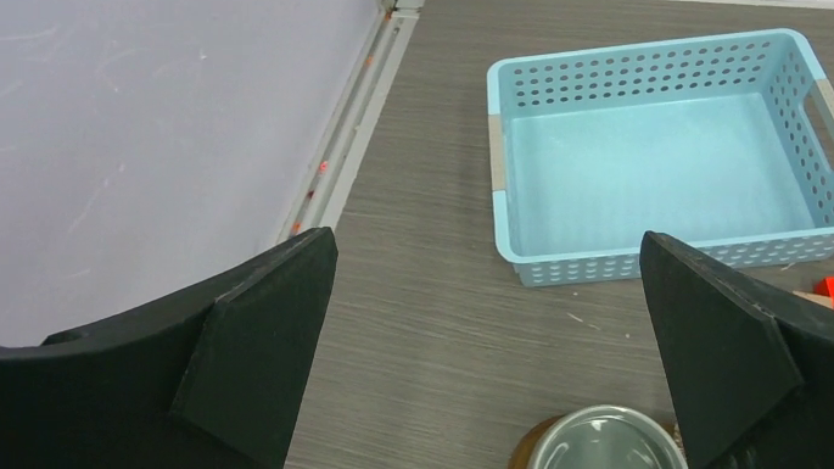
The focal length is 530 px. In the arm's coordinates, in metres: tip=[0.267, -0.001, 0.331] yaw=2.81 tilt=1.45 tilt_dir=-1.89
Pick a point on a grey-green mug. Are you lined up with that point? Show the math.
Grey-green mug: at (603, 439)
Spot straight below the gripper: (533, 421)
Offset right in the picture ≈ 0.047 m
Offset up in the picture ≈ -0.023 m
Picture right, in the arm's axes = (cos(yaw), sin(yaw)) = (cos(2.81), sin(2.81)) = (-0.946, 0.326)
Picture up, in the arm's axes = (-sin(yaw), cos(yaw)) = (-0.326, -0.946)
Move = offset right × picture right + offset up × picture up = 0.047 × (-0.946, 0.326) + (-0.023) × (-0.326, -0.946) = (-0.037, 0.037) m
Target = tip + move = (0.267, -0.001) + (-0.037, 0.037) = (0.230, 0.036) m
Distance to move = √((-0.037)² + 0.037²) = 0.052 m
Lined up (within 0.02 m)? 0.052 ≥ 0.02, so no
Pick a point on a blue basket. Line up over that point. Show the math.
Blue basket: at (675, 154)
Spot straight below the gripper: (533, 421)
Offset right in the picture ≈ 0.151 m
Offset up in the picture ≈ 0.239 m
Picture right, in the arm's axes = (cos(yaw), sin(yaw)) = (cos(2.81), sin(2.81)) = (-0.946, 0.326)
Picture up, in the arm's axes = (-sin(yaw), cos(yaw)) = (-0.326, -0.946)
Move = offset right × picture right + offset up × picture up = 0.151 × (-0.946, 0.326) + 0.239 × (-0.326, -0.946) = (-0.221, -0.177) m
Target = tip + move = (0.267, -0.001) + (-0.221, -0.177) = (0.046, -0.178) m
Distance to move = √((-0.221)² + (-0.177)²) = 0.283 m
Already lined up (within 0.02 m)? 0.283 ≥ 0.02, so no
